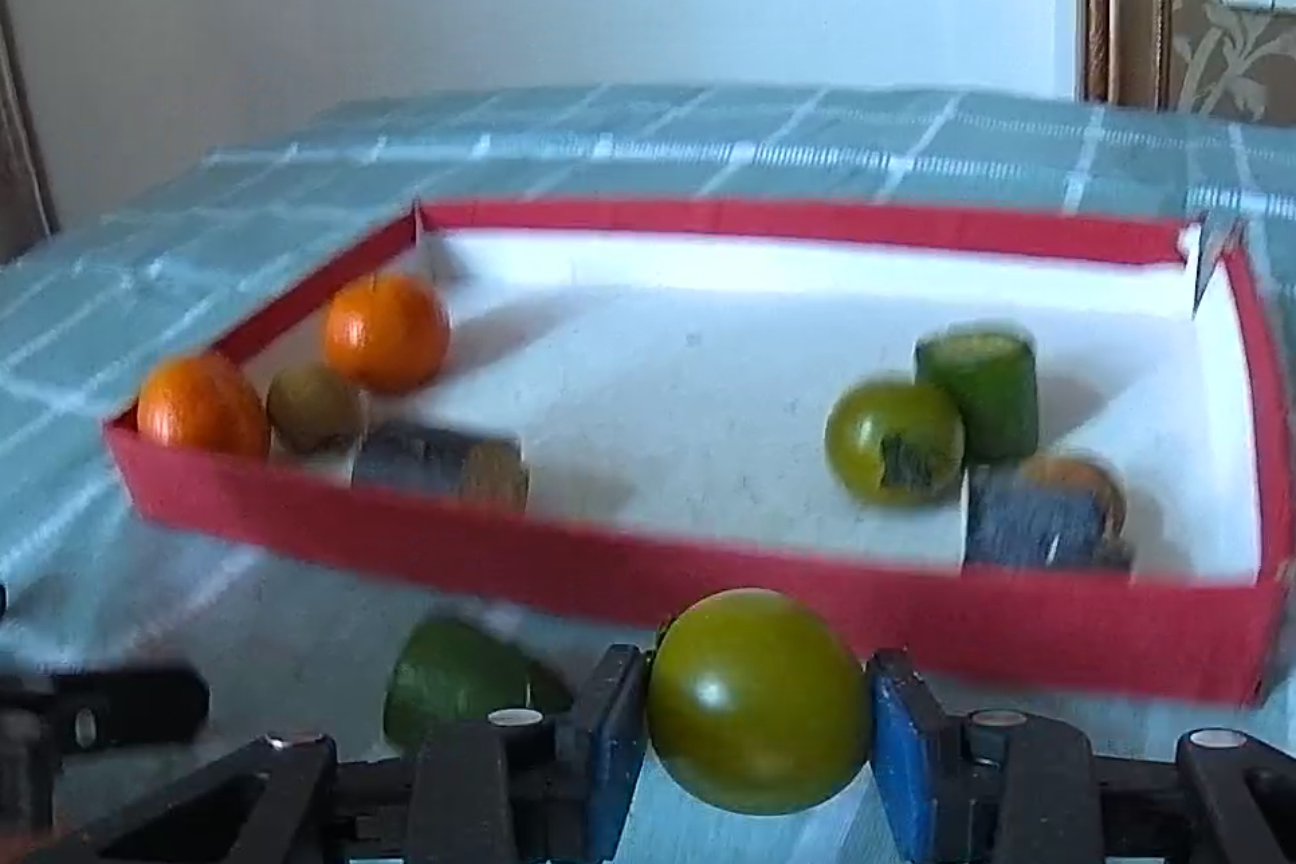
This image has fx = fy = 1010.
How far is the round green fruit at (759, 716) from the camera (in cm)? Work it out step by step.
Actual size ≈ 2.8 cm
Edge pixels: (759, 589), (759, 813)
Apparent size = 813 - 589 = 224 px
Depth = focal length * actual size / apparent size = 1010 * 2.8 / 224 = 12.6 cm
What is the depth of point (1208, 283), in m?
0.315
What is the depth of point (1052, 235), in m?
0.330
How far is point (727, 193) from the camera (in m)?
0.483
